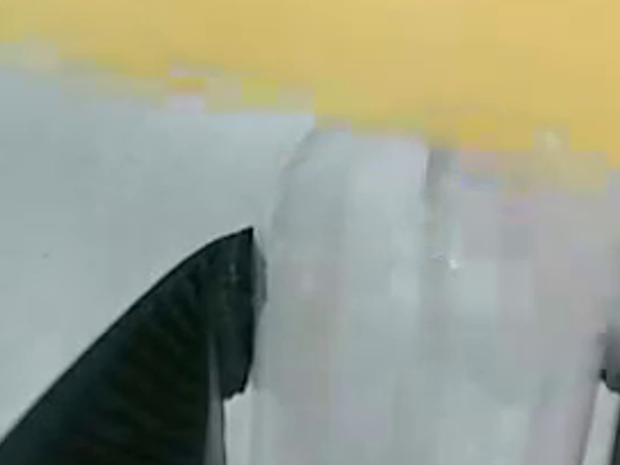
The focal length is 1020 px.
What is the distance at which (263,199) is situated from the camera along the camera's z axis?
31.9 centimetres

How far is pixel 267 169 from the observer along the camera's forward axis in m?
0.329

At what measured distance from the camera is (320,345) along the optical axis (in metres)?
0.122

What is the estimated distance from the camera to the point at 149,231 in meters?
0.310

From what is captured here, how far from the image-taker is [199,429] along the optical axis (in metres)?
0.101

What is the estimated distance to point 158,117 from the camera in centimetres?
35.0

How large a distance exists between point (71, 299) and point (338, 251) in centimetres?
18.8

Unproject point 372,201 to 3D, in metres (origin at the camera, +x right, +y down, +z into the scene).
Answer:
(0.007, -0.003, 0.113)

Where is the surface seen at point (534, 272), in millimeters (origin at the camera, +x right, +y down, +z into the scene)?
(25, 5, 116)

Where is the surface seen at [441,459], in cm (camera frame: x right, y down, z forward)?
(1.6, 2.7, 12.7)

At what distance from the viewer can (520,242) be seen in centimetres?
11.3

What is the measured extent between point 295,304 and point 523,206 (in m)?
0.029

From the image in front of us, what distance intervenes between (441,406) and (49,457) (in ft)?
0.155

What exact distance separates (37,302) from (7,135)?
76 millimetres

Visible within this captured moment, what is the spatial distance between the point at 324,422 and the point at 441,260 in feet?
0.087

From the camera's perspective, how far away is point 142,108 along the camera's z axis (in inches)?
13.91

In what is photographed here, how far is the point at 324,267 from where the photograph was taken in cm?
11.8
